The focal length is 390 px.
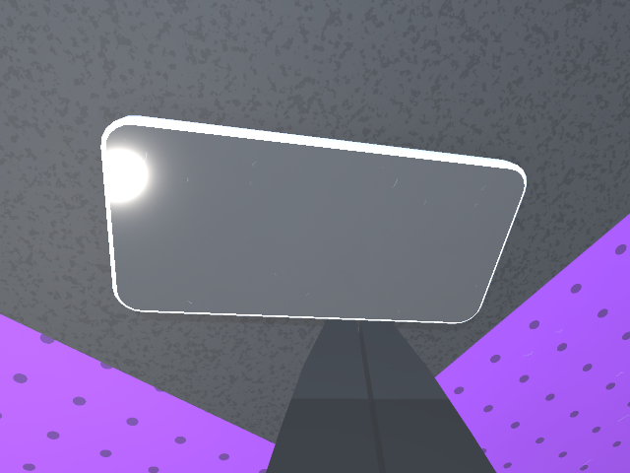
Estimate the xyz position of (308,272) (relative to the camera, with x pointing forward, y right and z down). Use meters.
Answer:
(0.158, -0.003, 0.015)

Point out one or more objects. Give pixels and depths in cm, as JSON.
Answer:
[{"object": "phone", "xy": [300, 224], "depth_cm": 14.9}]

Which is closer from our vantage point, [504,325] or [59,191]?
[59,191]

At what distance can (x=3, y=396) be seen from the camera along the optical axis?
0.583ft

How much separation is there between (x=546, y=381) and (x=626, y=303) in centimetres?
6.0

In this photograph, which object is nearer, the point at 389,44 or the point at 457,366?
the point at 389,44

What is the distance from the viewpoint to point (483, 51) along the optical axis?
13.9 cm

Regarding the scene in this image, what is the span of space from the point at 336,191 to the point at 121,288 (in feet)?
0.299

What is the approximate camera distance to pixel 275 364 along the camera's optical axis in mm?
188

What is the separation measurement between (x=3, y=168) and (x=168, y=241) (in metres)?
0.060

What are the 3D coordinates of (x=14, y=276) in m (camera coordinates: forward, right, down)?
(0.152, -0.118, 0.016)

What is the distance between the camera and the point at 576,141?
15.8 centimetres

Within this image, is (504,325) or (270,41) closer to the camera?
(270,41)

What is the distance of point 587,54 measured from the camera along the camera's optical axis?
5.66 inches

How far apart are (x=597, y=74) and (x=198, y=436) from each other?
0.244 meters

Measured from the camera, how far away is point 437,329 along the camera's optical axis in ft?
0.628

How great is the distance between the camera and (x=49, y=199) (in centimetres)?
14.1

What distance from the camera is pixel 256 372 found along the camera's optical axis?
0.618 ft
